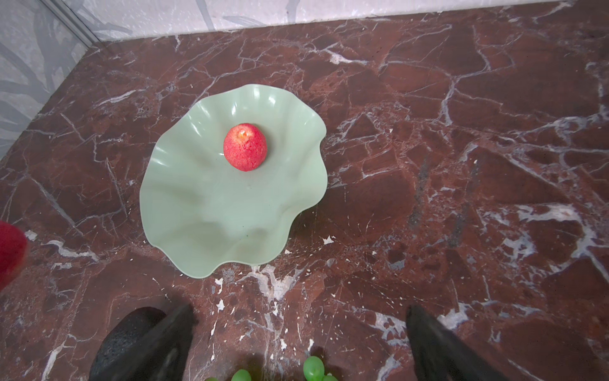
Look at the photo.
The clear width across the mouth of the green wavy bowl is 8.2 inches.
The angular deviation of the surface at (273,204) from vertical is 86 deg.
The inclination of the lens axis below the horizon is 64 deg.
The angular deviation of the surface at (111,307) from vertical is 90 deg.
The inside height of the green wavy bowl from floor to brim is 2.3 inches.
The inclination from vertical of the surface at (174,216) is 32 deg.
